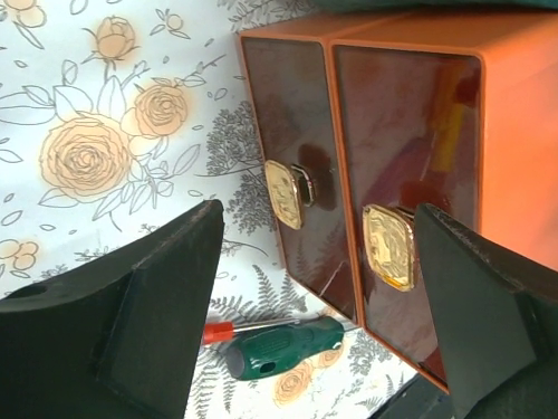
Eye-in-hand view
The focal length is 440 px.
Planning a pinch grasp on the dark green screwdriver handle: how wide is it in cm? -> 2.8
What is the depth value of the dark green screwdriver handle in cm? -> 27.3
